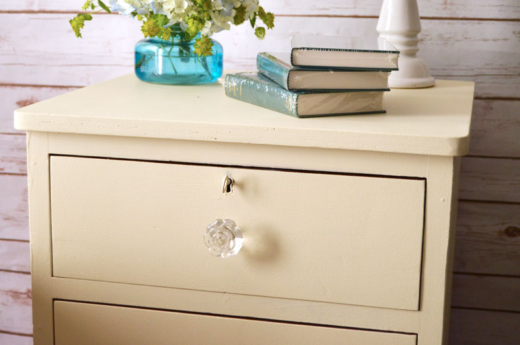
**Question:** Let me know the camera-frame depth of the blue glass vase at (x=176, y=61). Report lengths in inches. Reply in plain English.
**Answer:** 47 in, roughly.

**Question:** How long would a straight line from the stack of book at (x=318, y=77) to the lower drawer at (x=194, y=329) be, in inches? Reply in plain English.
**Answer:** approx 12 in

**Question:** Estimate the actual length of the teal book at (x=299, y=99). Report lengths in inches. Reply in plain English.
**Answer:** It's 7 in long.

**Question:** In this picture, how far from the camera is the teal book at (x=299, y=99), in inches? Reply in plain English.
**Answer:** Close to 39 in.

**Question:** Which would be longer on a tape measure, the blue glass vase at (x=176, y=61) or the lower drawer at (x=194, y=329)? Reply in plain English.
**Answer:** The lower drawer is bigger.

